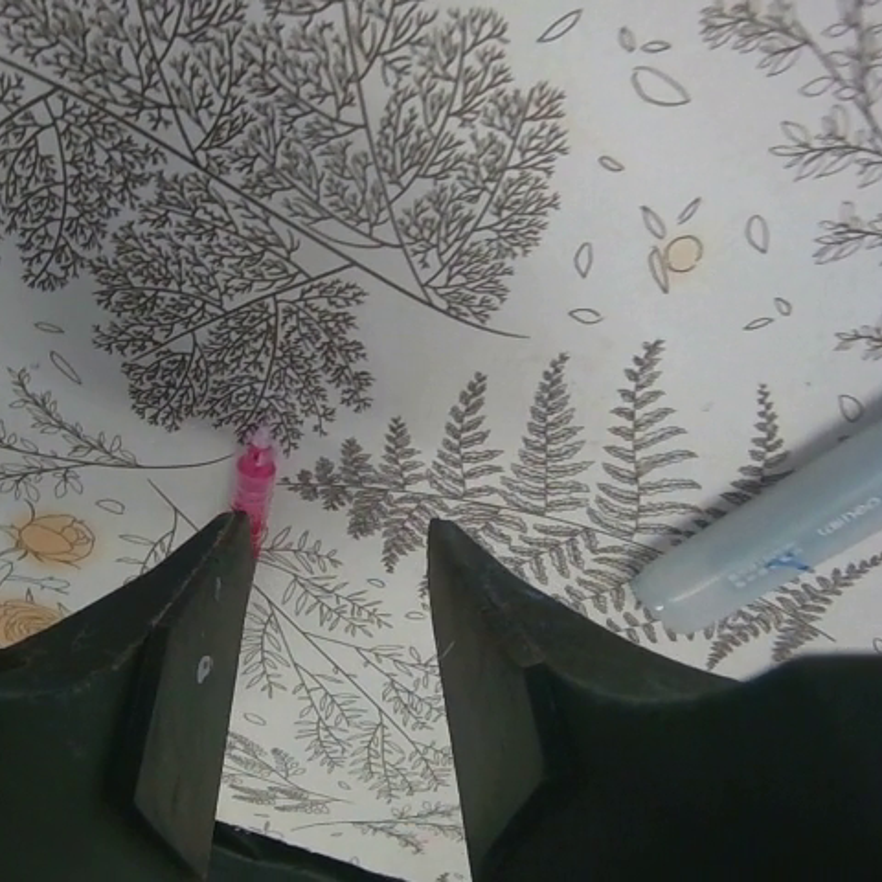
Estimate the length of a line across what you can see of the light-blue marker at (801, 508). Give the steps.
Actual size ≈ 2.1 cm
Edge pixels: (784, 478), (830, 555)
Size in the image = √((830 - 784)² + (555 - 478)²) = 90 px
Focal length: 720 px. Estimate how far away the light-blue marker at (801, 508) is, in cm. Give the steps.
Depth = focal length × actual size / size in the image = 720 × 2.1 / 90 = 16.8 cm
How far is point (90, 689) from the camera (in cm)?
6.2
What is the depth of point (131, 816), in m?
0.07
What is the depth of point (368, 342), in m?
0.15
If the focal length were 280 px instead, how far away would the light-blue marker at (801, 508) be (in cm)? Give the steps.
Depth = focal length × actual size / size in the image = 280 × 2.1 / 90 = 6.5 cm
